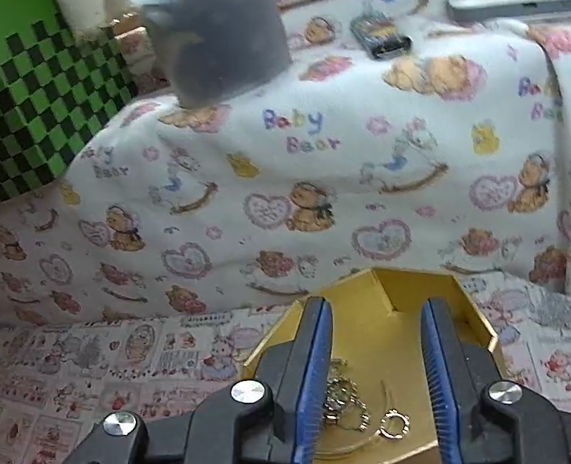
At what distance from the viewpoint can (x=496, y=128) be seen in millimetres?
199

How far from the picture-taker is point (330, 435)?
20.3 centimetres

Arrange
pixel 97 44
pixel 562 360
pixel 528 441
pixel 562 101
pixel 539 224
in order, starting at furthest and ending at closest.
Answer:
1. pixel 97 44
2. pixel 539 224
3. pixel 562 360
4. pixel 562 101
5. pixel 528 441

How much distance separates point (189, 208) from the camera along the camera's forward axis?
267 mm

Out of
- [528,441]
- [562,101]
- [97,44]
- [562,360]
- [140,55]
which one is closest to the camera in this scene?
[528,441]

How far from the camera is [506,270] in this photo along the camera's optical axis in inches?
10.14

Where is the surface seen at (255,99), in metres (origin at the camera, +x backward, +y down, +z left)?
(-0.220, -0.069, 0.017)

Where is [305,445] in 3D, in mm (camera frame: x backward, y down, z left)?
(-74, 40, -2)

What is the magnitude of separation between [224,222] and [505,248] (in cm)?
17.8

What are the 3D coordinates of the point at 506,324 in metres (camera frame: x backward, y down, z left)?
(-0.224, 0.057, -0.126)

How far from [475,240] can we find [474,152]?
0.065 metres

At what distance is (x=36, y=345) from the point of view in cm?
35.5

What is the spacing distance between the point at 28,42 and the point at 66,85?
0.044 metres

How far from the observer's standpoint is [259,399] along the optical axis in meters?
0.079

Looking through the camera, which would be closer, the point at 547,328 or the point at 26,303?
the point at 547,328

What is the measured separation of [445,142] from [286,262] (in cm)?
12.9

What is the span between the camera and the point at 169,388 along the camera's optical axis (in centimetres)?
27.2

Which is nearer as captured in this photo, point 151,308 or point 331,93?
point 331,93

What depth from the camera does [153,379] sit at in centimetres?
28.4

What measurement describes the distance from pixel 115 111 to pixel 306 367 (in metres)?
0.283

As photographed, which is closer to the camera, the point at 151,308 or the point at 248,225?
the point at 248,225

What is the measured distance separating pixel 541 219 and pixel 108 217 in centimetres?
28.2

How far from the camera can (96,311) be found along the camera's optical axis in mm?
354
